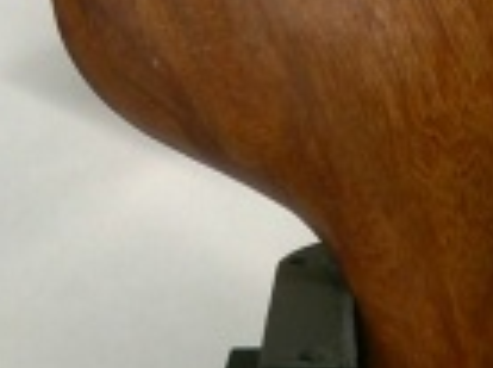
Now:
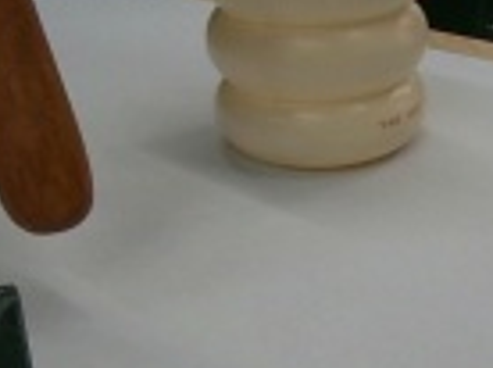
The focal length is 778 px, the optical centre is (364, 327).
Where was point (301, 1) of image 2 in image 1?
out of view
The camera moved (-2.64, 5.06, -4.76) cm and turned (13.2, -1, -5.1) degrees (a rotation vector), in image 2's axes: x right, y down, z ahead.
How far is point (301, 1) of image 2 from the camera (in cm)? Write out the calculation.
Same point in image 1: out of view, so can't triangulate
Depth by eye: about 31.3 cm
